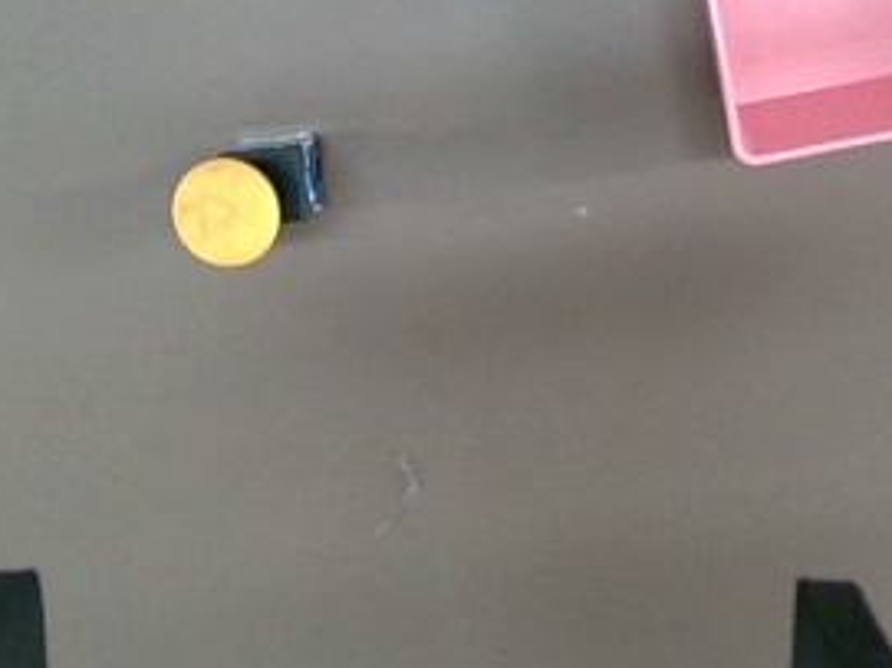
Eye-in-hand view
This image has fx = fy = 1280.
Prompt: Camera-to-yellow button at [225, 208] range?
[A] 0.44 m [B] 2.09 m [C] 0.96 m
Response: A

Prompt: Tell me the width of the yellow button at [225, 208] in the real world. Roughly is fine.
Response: 0.04 m

